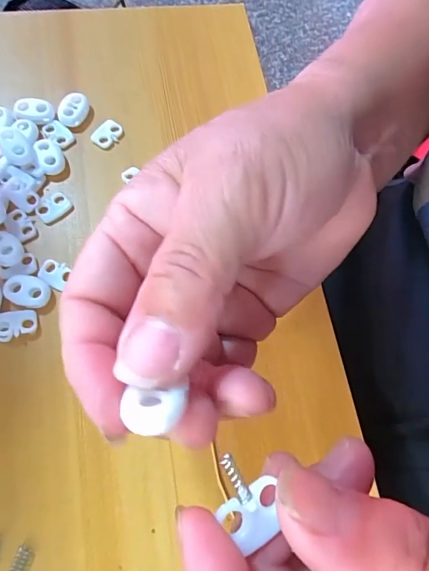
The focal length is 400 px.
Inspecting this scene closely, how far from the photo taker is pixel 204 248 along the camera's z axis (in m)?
0.098

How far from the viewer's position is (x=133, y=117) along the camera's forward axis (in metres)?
0.248

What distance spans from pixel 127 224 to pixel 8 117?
0.162 m

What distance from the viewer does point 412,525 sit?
0.084 metres

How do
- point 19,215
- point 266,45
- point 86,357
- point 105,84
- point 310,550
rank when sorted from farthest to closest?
point 266,45, point 105,84, point 19,215, point 86,357, point 310,550

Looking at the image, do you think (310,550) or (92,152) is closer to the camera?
(310,550)

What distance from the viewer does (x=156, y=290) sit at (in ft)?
0.321

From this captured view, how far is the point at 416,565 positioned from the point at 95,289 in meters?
0.097

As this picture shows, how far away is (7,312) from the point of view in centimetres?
19.4

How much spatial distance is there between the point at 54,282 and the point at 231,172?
0.439ft

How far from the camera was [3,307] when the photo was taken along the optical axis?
0.195m

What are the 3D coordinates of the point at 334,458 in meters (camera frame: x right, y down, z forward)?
(0.034, 0.048, 0.112)

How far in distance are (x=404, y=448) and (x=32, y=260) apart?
22.1cm

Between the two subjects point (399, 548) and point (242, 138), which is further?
point (242, 138)

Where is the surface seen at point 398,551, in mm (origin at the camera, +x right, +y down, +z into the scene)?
(37, 53, 79)

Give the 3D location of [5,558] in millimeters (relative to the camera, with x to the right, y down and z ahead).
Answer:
(-86, 112, 164)

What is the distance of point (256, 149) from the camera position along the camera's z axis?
10.6 cm

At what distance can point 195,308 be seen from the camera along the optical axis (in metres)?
0.096

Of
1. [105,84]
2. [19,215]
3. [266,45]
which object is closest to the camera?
[19,215]

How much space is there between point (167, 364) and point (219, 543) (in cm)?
3.8

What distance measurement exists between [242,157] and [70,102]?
17.4cm

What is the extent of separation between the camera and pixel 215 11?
0.276 metres
